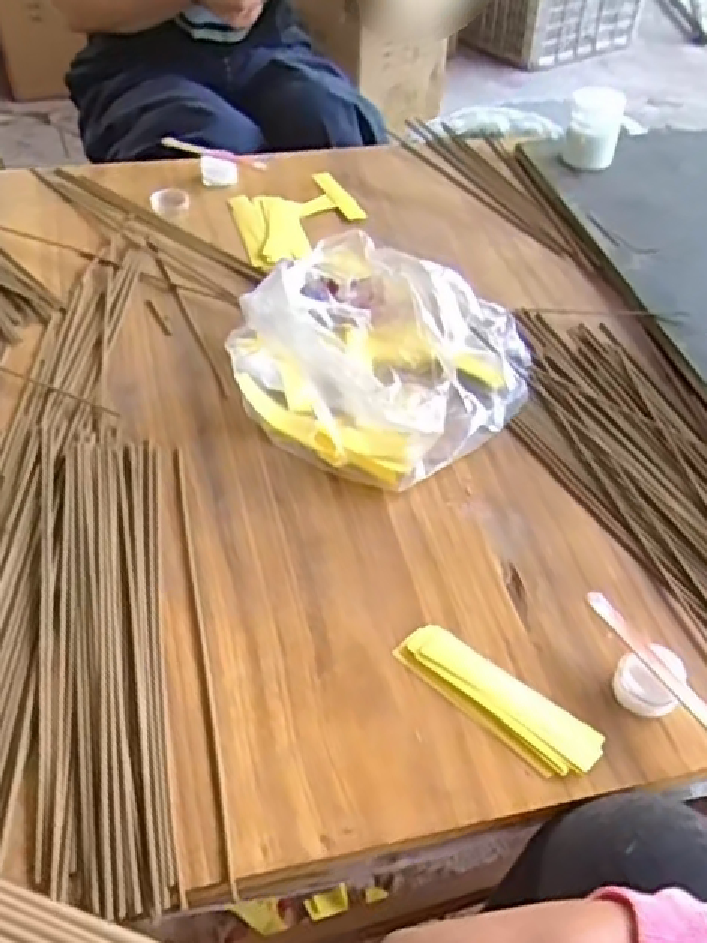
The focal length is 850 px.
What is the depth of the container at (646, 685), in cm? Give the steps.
Edges: (611, 680), (686, 680)
Actual span ≈ 4.3 cm
Span in the image = 686 − 611 = 75 px
Distance = focal length × actual span / span in the image = 850 × 4.3 / 75 = 48.7 cm
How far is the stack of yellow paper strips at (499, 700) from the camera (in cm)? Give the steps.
Edges: (402, 640), (592, 767)
Actual span ≈ 13.1 cm
Span in the image = √((592 − 402)² + (767 − 640)²) = 229 px
Distance = focal length × actual span / span in the image = 850 × 13.1 / 229 = 48.6 cm
